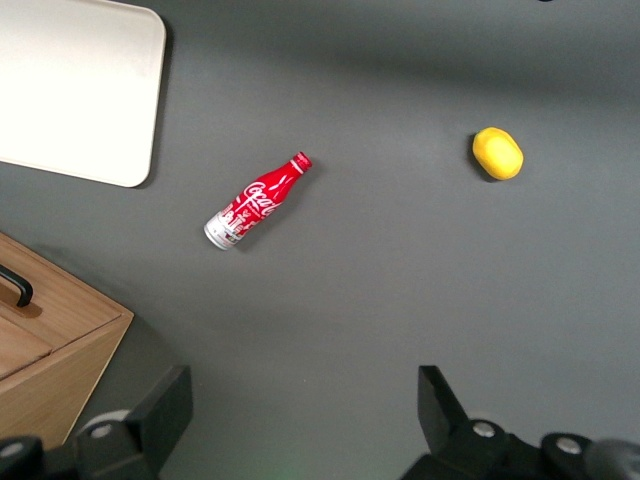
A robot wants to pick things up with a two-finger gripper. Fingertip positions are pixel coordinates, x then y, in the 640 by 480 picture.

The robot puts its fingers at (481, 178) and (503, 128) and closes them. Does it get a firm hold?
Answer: Yes

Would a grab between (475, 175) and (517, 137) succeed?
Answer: Yes

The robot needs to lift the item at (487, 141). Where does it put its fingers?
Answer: [[481, 178], [507, 130]]

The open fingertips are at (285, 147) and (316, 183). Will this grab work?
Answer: No

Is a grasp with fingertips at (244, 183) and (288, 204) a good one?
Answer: Yes

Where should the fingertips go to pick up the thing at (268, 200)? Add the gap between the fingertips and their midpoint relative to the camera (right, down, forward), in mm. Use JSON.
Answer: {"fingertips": [[246, 181], [277, 216]], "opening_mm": 72, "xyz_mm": [-97, -64, 597]}

